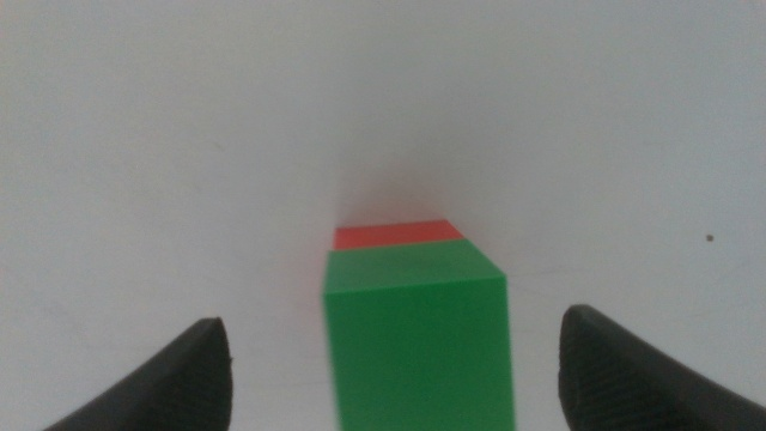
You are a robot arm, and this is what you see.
> What up/down adjustment of the end effector, in its own frame, centers it on the green cube located at [415, 304]? Answer in centimeters.
Target offset 0.2 cm up.
> Along the approach axis only, how far from the fingertips to the green cube located at [415, 304]? Answer in centimeters.
Looks like 1.9 cm.
> Side offset from my fingertips to the green cube located at [415, 304]? Answer in centimeters.
It's 0.4 cm to the right.
